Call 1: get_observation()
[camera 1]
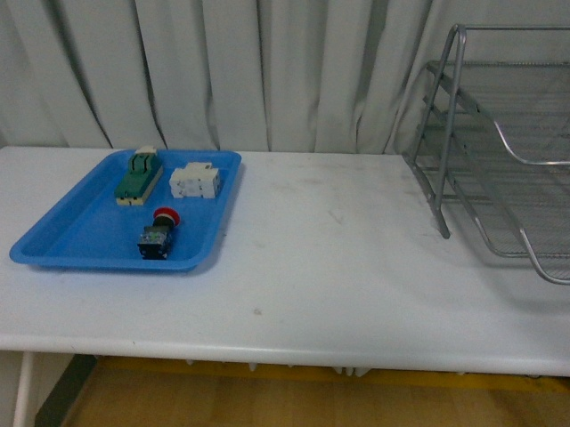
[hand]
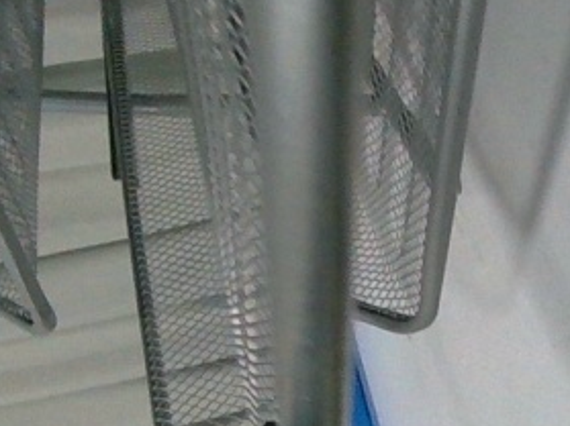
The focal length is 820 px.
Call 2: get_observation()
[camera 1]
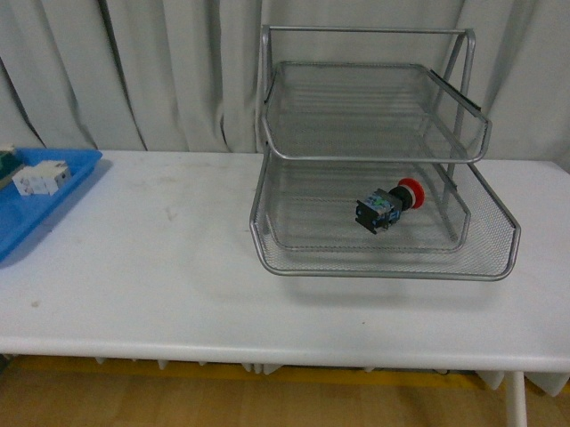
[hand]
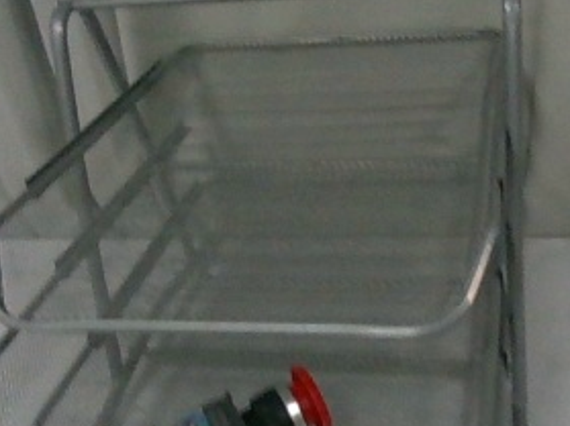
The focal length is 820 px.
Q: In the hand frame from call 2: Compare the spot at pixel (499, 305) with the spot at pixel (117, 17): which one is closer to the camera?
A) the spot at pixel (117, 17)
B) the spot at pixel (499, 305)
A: B
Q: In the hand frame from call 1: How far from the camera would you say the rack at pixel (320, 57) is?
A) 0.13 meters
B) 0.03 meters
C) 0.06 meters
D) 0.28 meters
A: C
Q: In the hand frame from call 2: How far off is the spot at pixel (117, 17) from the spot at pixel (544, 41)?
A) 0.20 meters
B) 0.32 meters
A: B
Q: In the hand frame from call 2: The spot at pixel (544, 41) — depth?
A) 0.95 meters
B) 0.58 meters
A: B
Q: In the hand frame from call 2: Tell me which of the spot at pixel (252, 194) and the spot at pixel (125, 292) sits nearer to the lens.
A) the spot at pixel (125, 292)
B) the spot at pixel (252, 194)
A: A
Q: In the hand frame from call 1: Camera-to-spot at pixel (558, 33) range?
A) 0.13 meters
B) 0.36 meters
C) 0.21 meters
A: C
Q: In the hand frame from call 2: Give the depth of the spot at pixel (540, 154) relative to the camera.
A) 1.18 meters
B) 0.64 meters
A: B
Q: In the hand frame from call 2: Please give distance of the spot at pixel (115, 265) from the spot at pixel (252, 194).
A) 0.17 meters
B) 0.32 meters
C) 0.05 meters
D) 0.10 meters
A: A
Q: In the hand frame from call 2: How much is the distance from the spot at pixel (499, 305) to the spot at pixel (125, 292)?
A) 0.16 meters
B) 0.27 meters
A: B
